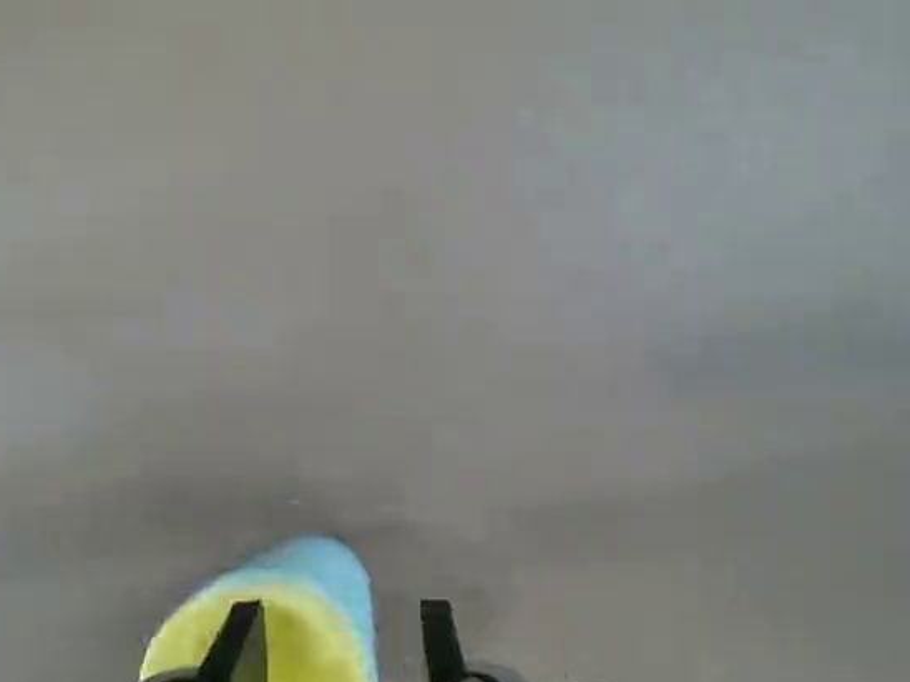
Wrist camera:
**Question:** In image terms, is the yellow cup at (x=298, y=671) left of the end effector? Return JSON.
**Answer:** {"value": true}

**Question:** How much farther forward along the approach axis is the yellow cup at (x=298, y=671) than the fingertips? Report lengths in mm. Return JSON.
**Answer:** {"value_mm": 35}

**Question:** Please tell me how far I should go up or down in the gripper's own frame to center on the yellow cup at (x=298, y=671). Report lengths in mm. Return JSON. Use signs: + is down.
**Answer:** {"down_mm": 32}

